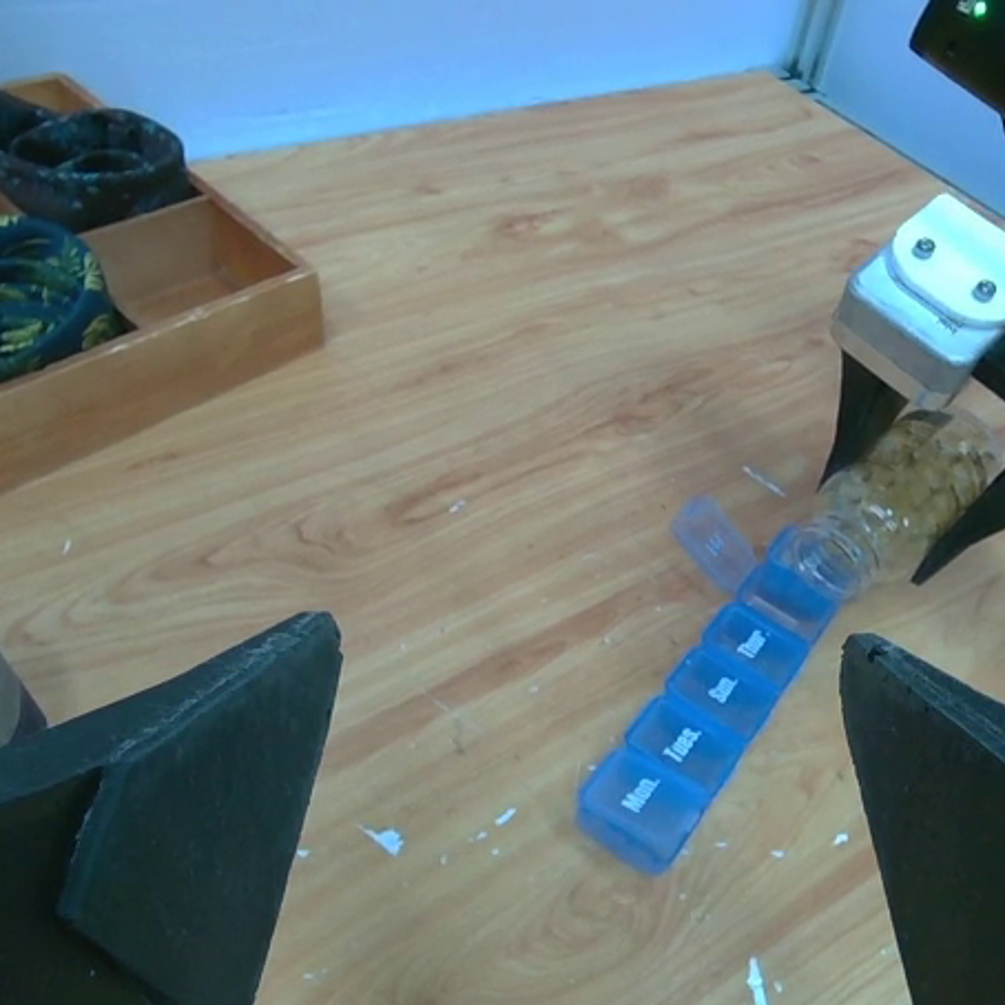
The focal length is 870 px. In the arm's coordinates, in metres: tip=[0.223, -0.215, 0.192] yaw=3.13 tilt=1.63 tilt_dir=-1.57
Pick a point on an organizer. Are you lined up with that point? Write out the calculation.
Organizer: at (645, 802)
Going straight down, the gripper lands at: (518, 972)
Offset right in the picture ~ 0.037 m
Offset up in the picture ~ 0.047 m
Picture right, in the arm's axes = (cos(yaw), sin(yaw)) = (cos(3.13), sin(3.13)) = (-1.000, 0.012)
Picture up, in the arm's axes = (-sin(yaw), cos(yaw)) = (-0.012, -1.000)
Move = offset right * picture right + offset up * picture up = 0.037 * (-1.000, 0.012) + 0.047 * (-0.012, -1.000) = (-0.038, -0.047) m
New position = tip + move = (0.223, -0.215) + (-0.038, -0.047) = (0.185, -0.262) m
Distance to move = sqrt((-0.038)**2 + (-0.047)**2) = 0.060 m
Lined up (within 0.02 m)? 0.060 >= 0.02, so no
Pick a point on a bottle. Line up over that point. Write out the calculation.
Bottle: at (895, 499)
Going straight down, the gripper lands at: (518, 972)
Offset right in the picture ~ 0.132 m
Offset up in the picture ~ 0.161 m
Picture right, in the arm's axes = (cos(yaw), sin(yaw)) = (cos(3.13), sin(3.13)) = (-1.000, 0.012)
Picture up, in the arm's axes = (-sin(yaw), cos(yaw)) = (-0.012, -1.000)
Move = offset right * picture right + offset up * picture up = 0.132 * (-1.000, 0.012) + 0.161 * (-0.012, -1.000) = (-0.134, -0.159) m
New position = tip + move = (0.223, -0.215) + (-0.134, -0.159) = (0.089, -0.374) m
Distance to move = sqrt((-0.134)**2 + (-0.159)**2) = 0.208 m
Lined up to begin with (within 0.02 m)? 0.208 >= 0.02, so no
